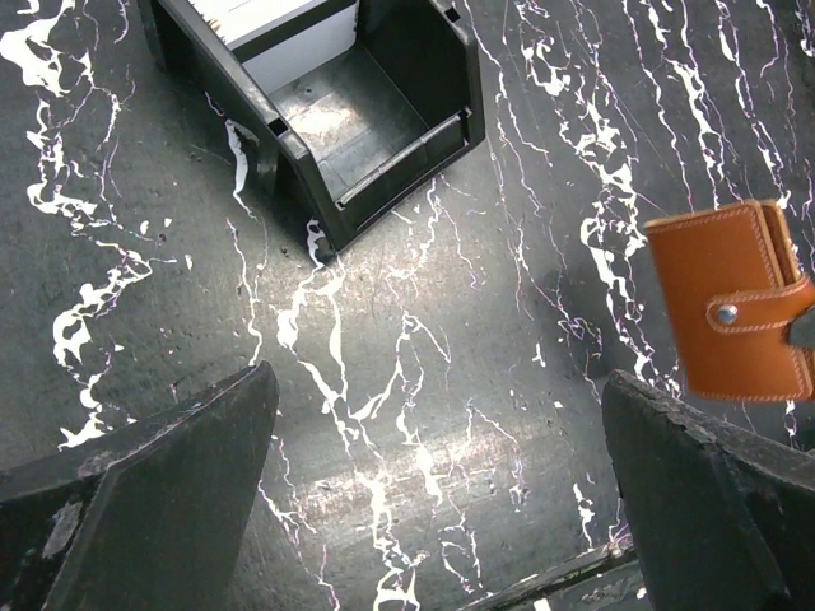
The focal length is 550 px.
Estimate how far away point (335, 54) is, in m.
0.337
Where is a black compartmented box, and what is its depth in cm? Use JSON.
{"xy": [343, 77], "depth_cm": 34.0}
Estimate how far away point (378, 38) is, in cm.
33.1
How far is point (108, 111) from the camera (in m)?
0.294
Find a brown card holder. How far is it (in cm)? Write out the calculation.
Pixel: (740, 292)
Edges: (718, 209), (769, 400)
Size in the image = sqrt((769 - 718)**2 + (400 - 209)**2) = 198 px
Physical size ~ 10.2 cm
Distance = focal length * physical size / size in the image = 550 * 10.2 / 198 = 28.3 cm
